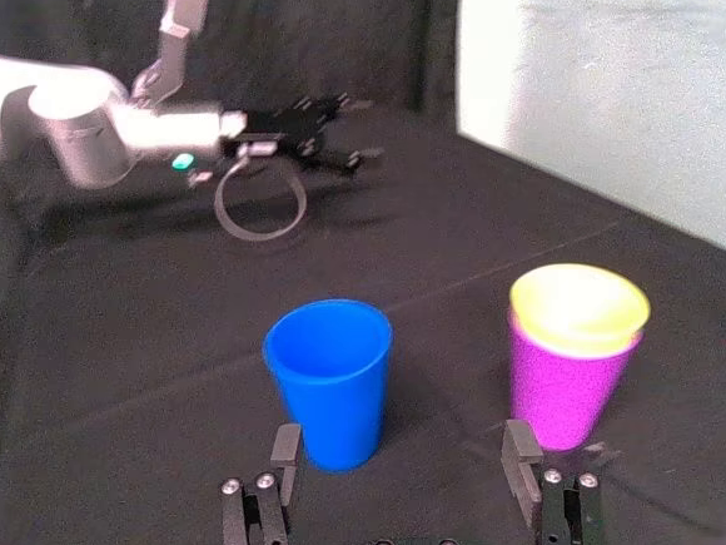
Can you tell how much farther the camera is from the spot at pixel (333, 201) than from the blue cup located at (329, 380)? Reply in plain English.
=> 367 mm behind.
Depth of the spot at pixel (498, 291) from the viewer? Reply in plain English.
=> Depth: 417 mm.
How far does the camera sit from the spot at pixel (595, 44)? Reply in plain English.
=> That's 831 mm.
